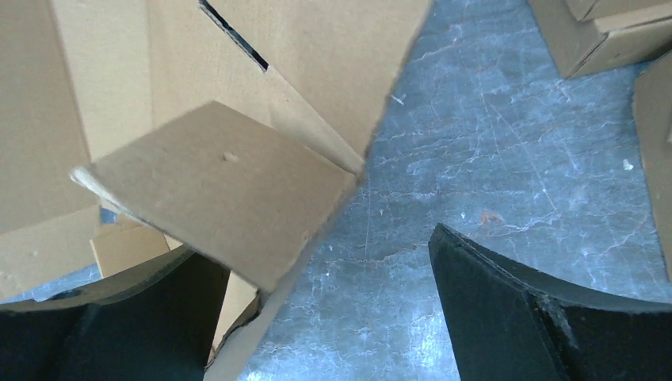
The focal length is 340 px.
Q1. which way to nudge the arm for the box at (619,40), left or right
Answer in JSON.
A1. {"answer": "right"}

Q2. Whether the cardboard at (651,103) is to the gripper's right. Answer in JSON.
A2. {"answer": true}

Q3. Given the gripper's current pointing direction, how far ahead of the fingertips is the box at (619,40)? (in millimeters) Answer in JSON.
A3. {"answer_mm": 178}

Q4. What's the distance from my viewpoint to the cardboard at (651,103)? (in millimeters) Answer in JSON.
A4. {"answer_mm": 280}

